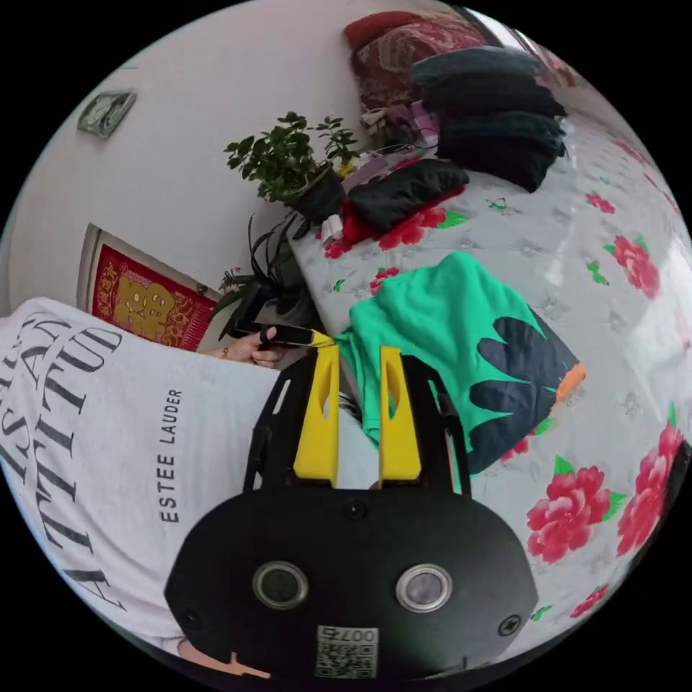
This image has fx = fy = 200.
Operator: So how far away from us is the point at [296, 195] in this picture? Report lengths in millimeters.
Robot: 518mm.
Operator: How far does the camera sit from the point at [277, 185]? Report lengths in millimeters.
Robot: 474mm.
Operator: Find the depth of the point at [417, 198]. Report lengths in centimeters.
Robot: 36.8cm.
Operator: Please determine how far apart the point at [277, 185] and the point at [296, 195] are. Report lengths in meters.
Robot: 0.071m.
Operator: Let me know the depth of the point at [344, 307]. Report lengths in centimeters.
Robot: 42.8cm.
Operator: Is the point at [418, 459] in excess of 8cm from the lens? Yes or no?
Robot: No.
